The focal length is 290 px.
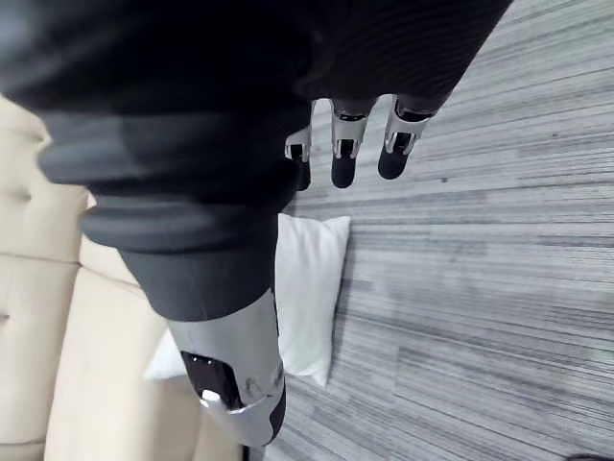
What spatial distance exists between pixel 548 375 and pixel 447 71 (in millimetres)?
544

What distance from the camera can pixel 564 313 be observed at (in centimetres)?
43.0

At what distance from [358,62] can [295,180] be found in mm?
30

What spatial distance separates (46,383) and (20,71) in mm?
1124

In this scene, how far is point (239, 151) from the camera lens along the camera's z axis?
0.05 metres

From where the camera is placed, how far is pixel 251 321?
7.3cm

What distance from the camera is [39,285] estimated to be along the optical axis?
0.90 metres

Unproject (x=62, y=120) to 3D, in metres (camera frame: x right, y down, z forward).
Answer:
(-0.039, -0.020, 0.047)

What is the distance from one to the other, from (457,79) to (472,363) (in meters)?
0.54

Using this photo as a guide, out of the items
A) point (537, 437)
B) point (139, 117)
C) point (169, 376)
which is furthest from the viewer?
point (169, 376)

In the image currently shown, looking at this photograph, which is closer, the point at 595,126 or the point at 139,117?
the point at 139,117

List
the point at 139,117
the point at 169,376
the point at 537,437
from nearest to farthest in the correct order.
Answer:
the point at 139,117 → the point at 537,437 → the point at 169,376

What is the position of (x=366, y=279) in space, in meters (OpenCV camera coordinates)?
(0.146, 0.083, 0.636)

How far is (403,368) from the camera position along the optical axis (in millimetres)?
565

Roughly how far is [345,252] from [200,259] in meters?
0.63

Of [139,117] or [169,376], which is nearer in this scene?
[139,117]

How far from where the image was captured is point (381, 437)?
0.57 metres

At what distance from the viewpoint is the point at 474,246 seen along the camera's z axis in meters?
0.52

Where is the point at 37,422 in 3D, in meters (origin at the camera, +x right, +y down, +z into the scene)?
(-0.748, 0.514, 0.808)

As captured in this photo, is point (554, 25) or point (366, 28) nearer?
point (366, 28)

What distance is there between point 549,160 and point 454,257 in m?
0.21

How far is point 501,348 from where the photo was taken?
472 mm

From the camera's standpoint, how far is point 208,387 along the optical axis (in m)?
0.07
